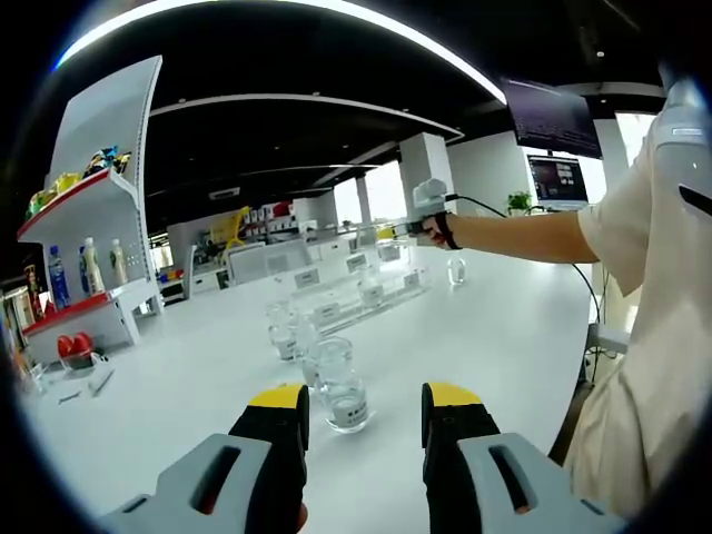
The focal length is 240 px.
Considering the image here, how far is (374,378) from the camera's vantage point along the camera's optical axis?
27.3cm

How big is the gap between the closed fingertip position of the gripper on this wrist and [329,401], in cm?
9.4

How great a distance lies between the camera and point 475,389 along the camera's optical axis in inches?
8.39

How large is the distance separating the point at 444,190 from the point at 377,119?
3915 millimetres

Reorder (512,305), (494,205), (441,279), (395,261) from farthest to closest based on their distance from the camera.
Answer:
(494,205) → (441,279) → (395,261) → (512,305)

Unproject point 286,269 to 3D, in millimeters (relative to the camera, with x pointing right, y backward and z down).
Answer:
(-422, -1241, -9)

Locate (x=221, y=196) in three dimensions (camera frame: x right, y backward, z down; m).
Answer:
(-3.418, -4.735, -1.808)

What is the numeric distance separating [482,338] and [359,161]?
559.4 cm

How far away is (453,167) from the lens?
16.327 feet

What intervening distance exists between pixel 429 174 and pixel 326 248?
9.006 feet

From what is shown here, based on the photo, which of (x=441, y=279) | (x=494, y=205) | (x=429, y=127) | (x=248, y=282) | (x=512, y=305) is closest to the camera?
(x=512, y=305)

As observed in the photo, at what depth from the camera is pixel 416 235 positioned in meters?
0.505

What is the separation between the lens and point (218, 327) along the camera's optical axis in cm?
52.2

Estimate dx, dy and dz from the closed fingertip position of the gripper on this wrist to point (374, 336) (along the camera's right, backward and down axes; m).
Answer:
(0.021, -0.262, 0.059)

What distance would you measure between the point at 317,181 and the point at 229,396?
603.7 cm

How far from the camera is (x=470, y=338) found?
317mm

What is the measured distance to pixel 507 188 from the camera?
13.312 feet

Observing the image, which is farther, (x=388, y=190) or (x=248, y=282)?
(x=388, y=190)

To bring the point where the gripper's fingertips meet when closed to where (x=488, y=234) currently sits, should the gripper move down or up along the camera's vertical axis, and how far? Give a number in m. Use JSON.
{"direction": "up", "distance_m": 0.120}

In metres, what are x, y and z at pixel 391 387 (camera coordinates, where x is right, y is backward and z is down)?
(0.032, -0.251, 0.136)

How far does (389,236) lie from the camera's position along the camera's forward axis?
1.739ft

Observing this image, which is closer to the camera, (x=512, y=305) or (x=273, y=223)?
(x=512, y=305)

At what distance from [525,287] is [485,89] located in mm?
3745

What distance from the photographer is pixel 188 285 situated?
1.241 metres

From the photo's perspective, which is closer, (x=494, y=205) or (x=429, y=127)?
(x=429, y=127)

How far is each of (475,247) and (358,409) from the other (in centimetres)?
37.3

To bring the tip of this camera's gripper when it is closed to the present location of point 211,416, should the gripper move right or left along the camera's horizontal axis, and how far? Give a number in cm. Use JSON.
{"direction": "left", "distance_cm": 18.8}
